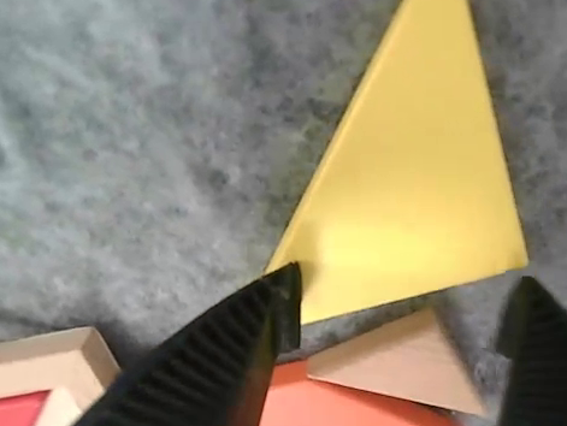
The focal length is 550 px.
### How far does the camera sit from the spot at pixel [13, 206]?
5.0 inches

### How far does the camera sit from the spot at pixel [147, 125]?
4.5 inches

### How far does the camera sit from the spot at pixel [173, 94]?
4.3 inches

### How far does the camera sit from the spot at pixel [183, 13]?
4.0 inches

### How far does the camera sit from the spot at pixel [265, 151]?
4.5 inches

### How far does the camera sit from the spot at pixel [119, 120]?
4.5 inches

